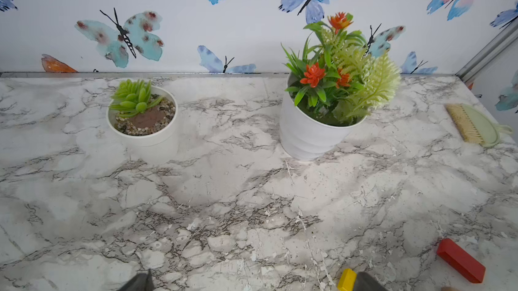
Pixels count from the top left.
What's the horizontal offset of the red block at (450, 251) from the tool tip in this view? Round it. right 0.32 m
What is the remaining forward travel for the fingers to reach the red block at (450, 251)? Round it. 0.17 m
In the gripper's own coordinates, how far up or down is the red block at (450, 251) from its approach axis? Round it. down 0.18 m
